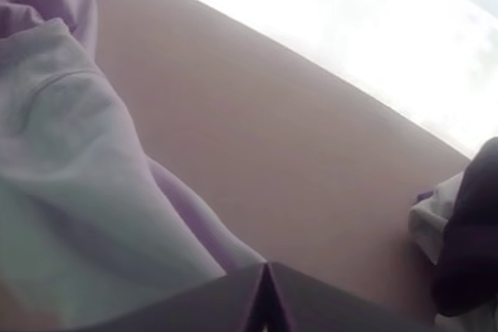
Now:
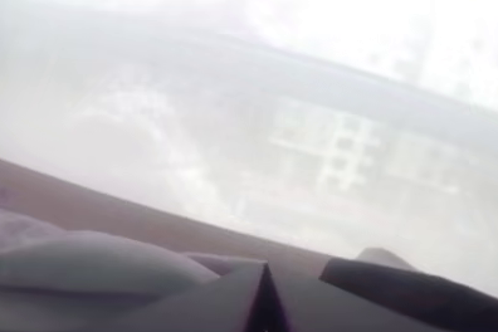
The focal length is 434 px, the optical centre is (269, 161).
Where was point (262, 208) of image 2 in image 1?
[382, 91]
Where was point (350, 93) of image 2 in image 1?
out of view
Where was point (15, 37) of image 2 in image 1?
out of view
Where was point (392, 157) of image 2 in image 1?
out of view
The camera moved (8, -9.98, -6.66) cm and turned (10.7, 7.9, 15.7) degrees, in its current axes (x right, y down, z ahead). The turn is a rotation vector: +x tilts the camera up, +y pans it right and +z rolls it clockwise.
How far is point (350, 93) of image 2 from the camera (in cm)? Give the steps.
Match in image 1: out of view, so can't triangulate
Depth ≈ 64.1 cm
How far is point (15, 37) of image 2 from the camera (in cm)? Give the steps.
Match in image 1: out of view, so can't triangulate
Depth ≈ 68.3 cm
